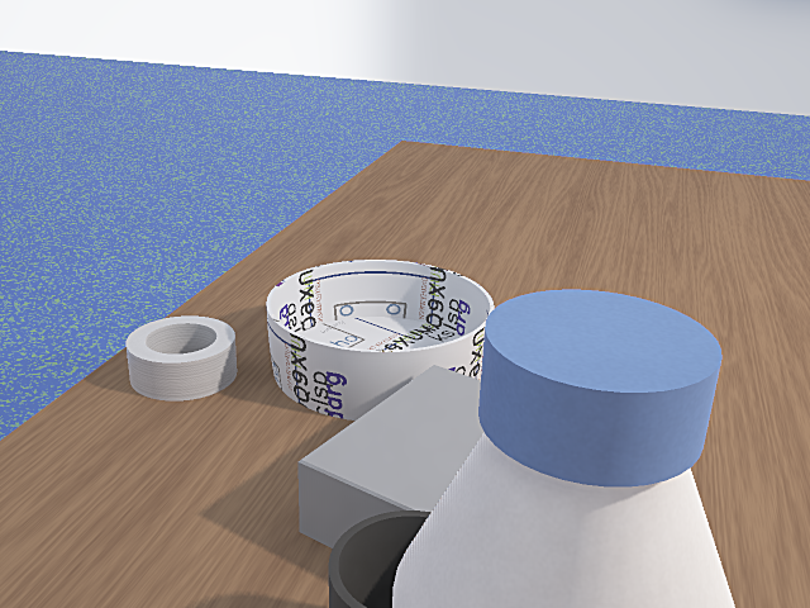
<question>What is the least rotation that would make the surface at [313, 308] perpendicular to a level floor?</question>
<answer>Approximately 4 degrees</answer>
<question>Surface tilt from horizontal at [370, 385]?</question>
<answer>Approximately 87 degrees</answer>
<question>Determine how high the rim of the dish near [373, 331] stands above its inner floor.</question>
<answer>Approximately 31 millimeters</answer>
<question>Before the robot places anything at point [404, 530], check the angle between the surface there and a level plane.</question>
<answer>Approximately 90 degrees</answer>
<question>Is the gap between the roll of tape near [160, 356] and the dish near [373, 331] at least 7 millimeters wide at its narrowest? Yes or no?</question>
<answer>Yes</answer>
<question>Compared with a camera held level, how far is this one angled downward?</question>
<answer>Approximately 24 degrees</answer>
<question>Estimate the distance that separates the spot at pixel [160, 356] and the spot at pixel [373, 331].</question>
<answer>Approximately 113 millimeters</answer>
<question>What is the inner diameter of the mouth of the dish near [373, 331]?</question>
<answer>Approximately 102 millimeters</answer>
